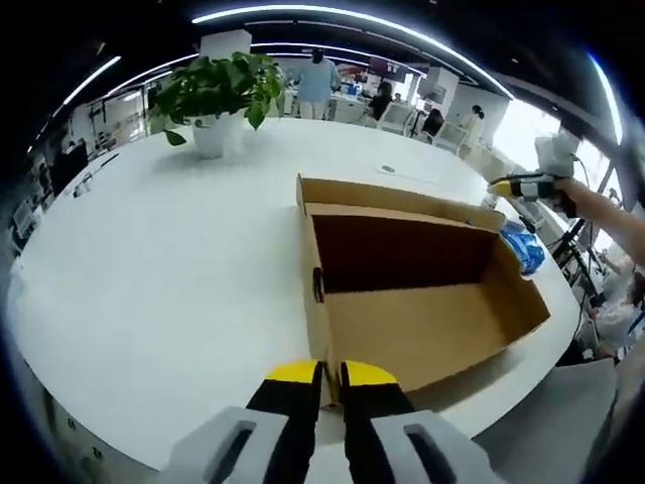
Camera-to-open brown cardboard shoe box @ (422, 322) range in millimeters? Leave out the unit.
227

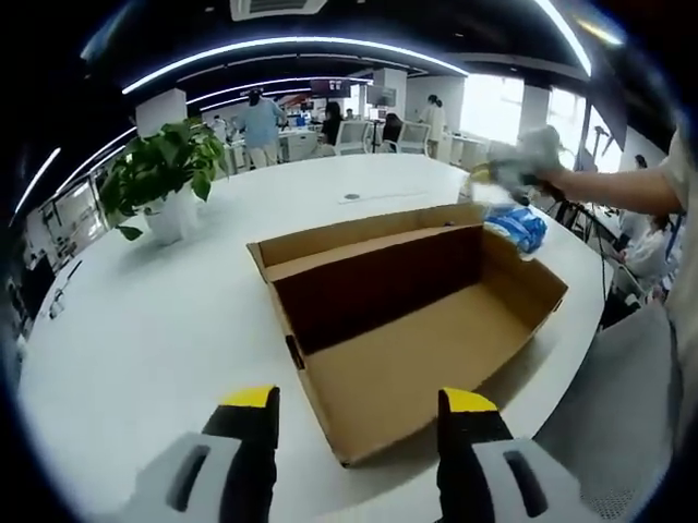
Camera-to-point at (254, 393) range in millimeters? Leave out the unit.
93

